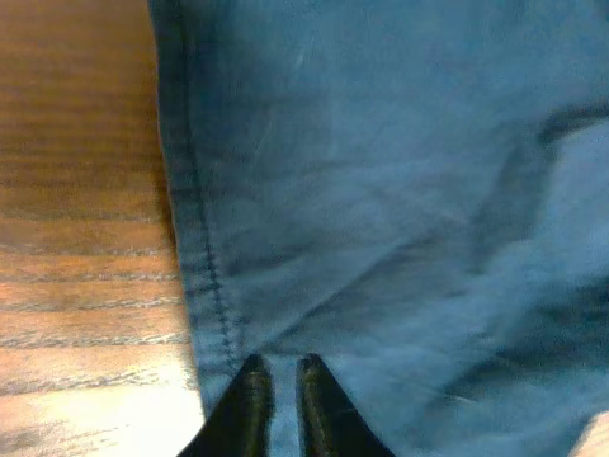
The scene depth at the spot at (368, 288) is 18.8 cm.
The scene depth at the spot at (420, 265) is 19.9 cm.
The scene depth at the spot at (263, 154) is 16.8 cm.
The scene depth at the spot at (569, 235) is 23.4 cm.
The scene depth at the spot at (263, 191) is 16.9 cm.
The scene depth at the spot at (586, 272) is 24.2 cm.
From the lens, the spot at (29, 357) is about 13.6 cm away.
